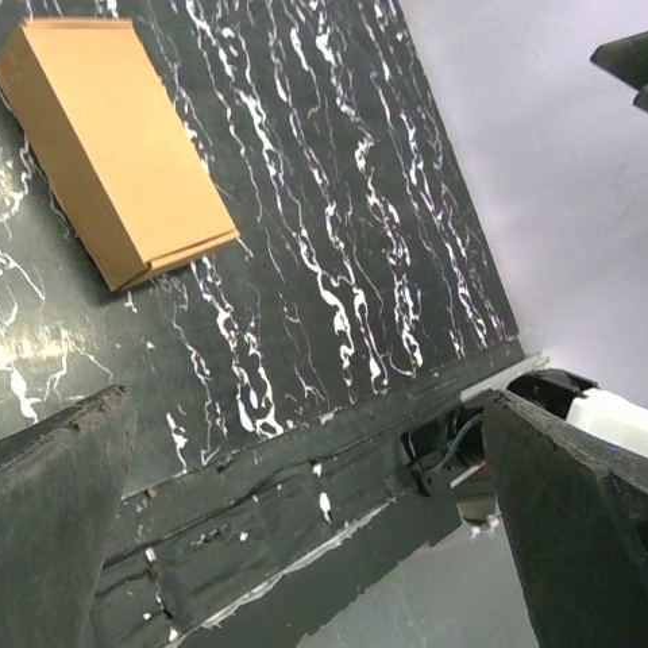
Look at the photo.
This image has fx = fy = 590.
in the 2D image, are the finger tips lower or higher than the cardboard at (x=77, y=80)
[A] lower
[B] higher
[A] lower

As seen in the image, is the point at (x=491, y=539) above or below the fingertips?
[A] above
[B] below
[B] below

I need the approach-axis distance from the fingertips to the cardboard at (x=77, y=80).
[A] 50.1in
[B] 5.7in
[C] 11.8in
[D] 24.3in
[C] 11.8in

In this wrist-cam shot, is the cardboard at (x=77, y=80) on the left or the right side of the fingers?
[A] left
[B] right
[A] left

